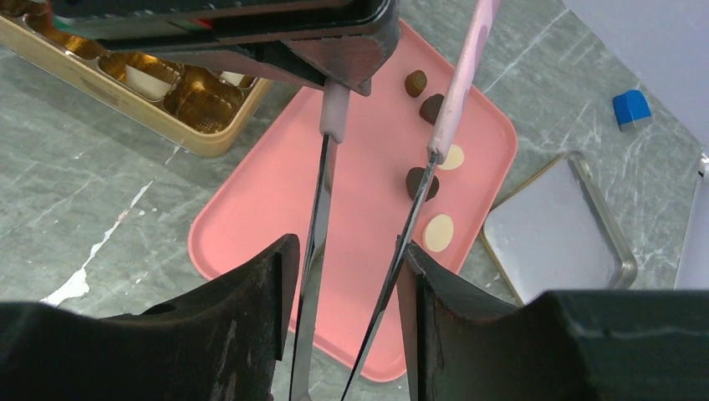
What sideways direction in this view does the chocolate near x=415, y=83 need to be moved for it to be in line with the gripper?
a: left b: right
a

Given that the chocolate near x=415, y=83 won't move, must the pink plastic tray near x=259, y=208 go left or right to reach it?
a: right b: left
a

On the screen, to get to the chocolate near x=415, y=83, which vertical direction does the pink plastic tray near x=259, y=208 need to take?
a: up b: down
a

